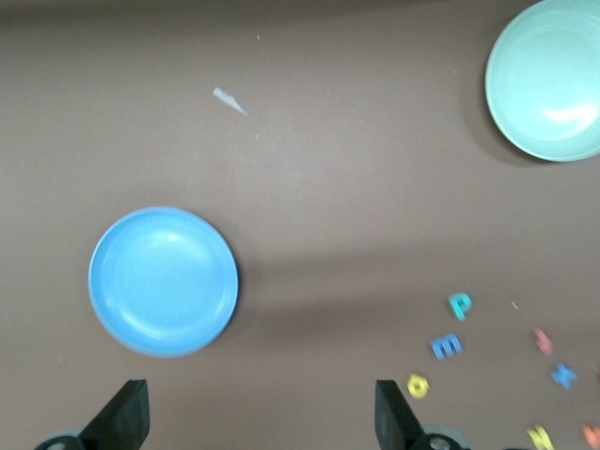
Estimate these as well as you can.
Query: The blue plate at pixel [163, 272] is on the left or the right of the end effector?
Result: Left.
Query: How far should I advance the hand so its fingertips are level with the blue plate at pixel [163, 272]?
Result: 14.1 inches.
